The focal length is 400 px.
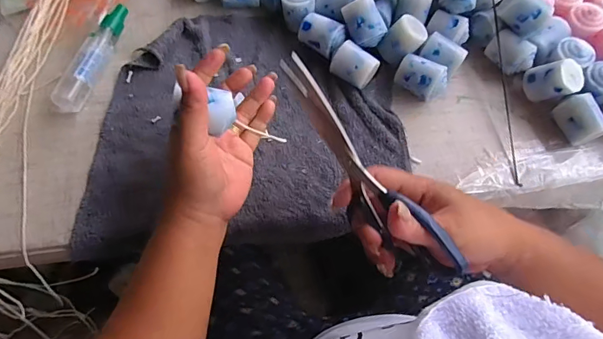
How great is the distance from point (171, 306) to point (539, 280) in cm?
26.7

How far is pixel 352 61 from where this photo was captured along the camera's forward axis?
0.41 metres

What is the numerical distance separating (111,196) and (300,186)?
18.1 centimetres

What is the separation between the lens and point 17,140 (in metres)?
0.40

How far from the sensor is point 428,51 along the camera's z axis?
1.380 ft

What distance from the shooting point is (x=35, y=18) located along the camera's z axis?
451 mm

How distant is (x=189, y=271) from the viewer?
0.30 meters

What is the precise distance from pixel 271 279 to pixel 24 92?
0.37 metres

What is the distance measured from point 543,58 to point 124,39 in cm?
46.9

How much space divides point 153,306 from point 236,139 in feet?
0.49

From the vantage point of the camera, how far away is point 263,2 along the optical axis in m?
0.46

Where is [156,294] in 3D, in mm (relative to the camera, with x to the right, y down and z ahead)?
(-107, 92, 295)

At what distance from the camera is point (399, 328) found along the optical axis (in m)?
0.27

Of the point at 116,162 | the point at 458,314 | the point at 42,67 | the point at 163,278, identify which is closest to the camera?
the point at 458,314

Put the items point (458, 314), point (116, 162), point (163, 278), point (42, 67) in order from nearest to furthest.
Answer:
point (458, 314), point (163, 278), point (116, 162), point (42, 67)

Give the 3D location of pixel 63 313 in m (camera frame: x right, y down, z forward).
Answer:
(-0.322, 0.195, 0.539)

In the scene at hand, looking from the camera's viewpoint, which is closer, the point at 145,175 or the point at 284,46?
the point at 145,175

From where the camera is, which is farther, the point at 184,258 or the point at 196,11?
the point at 196,11

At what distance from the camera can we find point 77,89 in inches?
16.03

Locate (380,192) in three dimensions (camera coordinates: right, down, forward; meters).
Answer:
(0.054, 0.016, 0.276)

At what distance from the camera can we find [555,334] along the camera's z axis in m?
0.22

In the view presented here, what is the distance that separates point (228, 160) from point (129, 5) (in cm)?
27.8

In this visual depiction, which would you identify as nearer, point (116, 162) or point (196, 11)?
point (116, 162)
